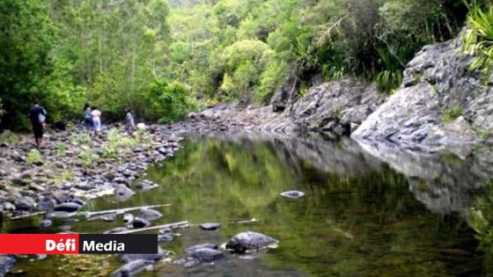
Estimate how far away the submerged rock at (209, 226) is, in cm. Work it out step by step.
Edges: (198, 225), (220, 225)
Physical size ≈ 35.4 cm
Apparent size = 220 - 198 = 22 px
Focal length ≈ 530 px
Distance = focal length × physical size / apparent size = 530 × 35.4 / 22 = 852.8 cm
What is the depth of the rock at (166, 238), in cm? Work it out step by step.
Edges: (158, 237), (173, 237)
Physical size ≈ 24.1 cm
Apparent size = 173 - 158 = 15 px
Distance = focal length × physical size / apparent size = 530 × 24.1 / 15 = 851.5 cm
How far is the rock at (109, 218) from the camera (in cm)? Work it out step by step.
Edges: (101, 219), (116, 216)
Physical size ≈ 28.1 cm
Apparent size = √((116 - 101)² + (219 - 216)²) = 15 px
Distance = focal length × physical size / apparent size = 530 × 28.1 / 15 = 992.9 cm
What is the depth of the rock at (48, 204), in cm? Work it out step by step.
Edges: (38, 203), (56, 203)
Physical size ≈ 36.8 cm
Apparent size = 56 - 38 = 18 px
Distance = focal length × physical size / apparent size = 530 × 36.8 / 18 = 1083.6 cm
